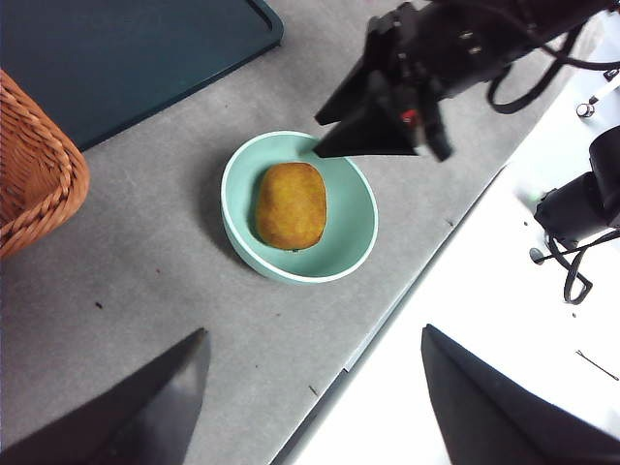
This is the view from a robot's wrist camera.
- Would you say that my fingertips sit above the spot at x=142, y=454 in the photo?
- Yes.
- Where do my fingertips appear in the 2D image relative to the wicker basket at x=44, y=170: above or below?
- In the 2D image, the fingertips are below the wicker basket at x=44, y=170.
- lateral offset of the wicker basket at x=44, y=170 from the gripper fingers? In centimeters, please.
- Looks like 16.1 centimeters left.
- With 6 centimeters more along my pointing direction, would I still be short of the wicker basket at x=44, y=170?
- yes
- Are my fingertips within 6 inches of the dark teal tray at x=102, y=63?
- no
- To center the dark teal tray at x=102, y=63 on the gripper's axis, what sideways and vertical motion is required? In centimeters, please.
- Move the gripper 17.3 centimeters left and 7.4 centimeters up.
